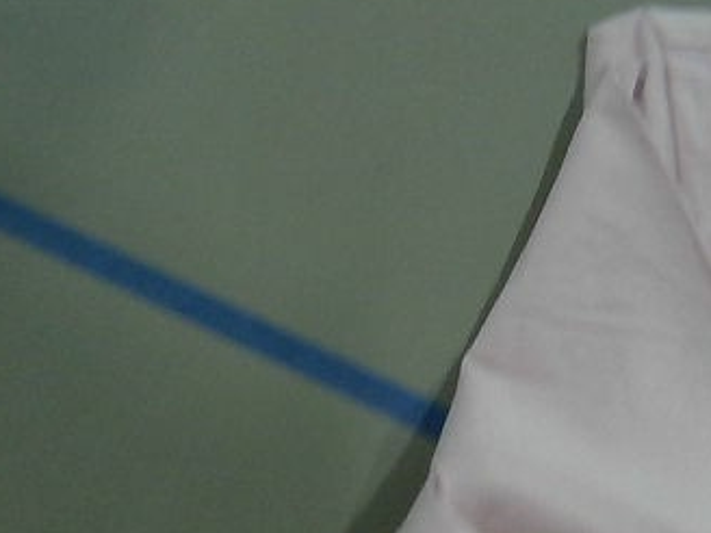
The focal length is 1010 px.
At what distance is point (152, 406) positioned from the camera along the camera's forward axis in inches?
10.97

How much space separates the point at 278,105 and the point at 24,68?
7.6cm

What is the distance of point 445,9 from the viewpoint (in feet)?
1.143

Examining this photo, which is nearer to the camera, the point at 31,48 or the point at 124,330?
the point at 124,330

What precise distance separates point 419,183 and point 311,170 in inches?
1.33

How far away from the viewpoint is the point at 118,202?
0.304 metres

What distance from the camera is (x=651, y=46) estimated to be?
351mm

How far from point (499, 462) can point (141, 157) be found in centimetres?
13.9

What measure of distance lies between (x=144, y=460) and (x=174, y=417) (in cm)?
1.4

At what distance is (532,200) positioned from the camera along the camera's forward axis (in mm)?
321

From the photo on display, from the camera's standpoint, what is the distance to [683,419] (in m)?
0.293

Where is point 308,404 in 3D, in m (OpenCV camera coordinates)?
(-0.013, 0.039, 0.284)

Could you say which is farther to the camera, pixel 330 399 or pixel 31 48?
pixel 31 48

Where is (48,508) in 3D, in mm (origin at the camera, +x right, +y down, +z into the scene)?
(-80, 63, 264)

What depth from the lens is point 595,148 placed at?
331 millimetres

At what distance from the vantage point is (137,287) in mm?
293

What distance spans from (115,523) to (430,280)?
114 millimetres

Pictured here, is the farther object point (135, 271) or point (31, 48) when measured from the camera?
point (31, 48)

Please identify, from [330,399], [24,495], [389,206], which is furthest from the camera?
[389,206]

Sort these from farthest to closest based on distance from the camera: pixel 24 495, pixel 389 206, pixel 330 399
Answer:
pixel 389 206
pixel 330 399
pixel 24 495

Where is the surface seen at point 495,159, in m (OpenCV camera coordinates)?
(0.045, -0.034, 0.326)

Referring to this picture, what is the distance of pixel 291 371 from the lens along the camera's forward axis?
28.7 cm

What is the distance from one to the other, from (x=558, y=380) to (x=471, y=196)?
0.217 feet
